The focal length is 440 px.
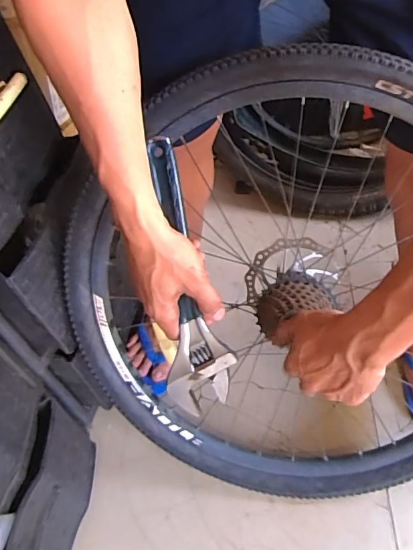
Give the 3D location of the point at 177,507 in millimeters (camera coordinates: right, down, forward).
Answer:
(-42, 365, 736)

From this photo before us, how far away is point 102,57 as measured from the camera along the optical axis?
1.197 feet

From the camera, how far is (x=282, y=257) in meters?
0.624

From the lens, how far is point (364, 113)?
1166 mm

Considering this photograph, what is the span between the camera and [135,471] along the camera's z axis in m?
0.777

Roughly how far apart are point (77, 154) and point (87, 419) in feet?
1.530

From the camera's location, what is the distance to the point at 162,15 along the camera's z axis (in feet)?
1.557

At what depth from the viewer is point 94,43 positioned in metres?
0.359

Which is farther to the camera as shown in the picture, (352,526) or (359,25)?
(352,526)

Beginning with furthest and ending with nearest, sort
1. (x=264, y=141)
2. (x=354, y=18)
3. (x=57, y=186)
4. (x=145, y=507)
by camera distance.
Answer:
(x=264, y=141) > (x=145, y=507) > (x=57, y=186) > (x=354, y=18)

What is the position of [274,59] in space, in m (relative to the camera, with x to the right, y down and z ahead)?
(0.075, -0.240, 0.465)

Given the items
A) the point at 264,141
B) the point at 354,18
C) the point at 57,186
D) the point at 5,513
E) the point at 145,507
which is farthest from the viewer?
the point at 264,141

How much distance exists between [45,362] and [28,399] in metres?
0.065

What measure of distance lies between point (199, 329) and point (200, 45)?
1.089 feet

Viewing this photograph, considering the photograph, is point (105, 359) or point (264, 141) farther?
point (264, 141)

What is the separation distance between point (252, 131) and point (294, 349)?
79.2 cm

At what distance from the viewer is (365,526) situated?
66.9cm

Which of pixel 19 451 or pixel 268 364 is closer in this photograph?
pixel 19 451

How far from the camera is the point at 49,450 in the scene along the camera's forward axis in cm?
61.8

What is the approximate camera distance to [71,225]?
59.0 centimetres

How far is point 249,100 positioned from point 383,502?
0.624 meters

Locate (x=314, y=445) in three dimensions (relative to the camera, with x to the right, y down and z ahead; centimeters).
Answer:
(18.2, 28.1, 74.3)

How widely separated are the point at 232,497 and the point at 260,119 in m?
0.864
